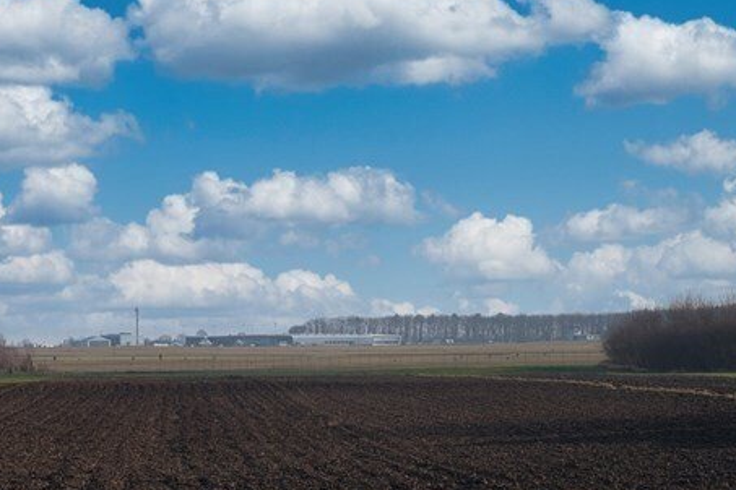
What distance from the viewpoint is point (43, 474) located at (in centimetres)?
2799

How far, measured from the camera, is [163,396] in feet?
223

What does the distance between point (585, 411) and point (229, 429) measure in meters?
12.9

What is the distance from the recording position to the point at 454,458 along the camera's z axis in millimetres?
30410

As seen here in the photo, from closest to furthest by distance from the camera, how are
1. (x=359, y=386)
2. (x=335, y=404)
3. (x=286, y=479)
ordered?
(x=286, y=479) → (x=335, y=404) → (x=359, y=386)

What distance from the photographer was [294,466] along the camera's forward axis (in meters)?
28.9

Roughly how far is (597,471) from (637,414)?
19321 millimetres

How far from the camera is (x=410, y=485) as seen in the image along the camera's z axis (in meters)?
24.8

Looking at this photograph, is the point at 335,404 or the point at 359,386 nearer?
the point at 335,404

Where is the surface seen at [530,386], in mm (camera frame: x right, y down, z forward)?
(8034, 7054, 73126)

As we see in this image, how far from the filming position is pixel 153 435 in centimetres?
3923

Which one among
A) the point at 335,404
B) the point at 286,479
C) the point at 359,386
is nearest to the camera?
the point at 286,479

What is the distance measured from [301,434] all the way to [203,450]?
586 cm

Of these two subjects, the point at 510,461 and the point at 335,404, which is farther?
the point at 335,404

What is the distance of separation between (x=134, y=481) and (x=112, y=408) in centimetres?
3126

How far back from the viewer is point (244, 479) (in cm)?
2634

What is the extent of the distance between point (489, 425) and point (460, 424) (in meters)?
1.23

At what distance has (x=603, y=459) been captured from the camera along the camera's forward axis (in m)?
29.3

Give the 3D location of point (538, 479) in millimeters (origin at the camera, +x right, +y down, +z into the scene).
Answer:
(2951, 4064, 25459)

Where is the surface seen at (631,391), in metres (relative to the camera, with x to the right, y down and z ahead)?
(11.69, 6.56, 65.82)

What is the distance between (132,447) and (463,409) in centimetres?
1784

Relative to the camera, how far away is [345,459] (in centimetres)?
3025
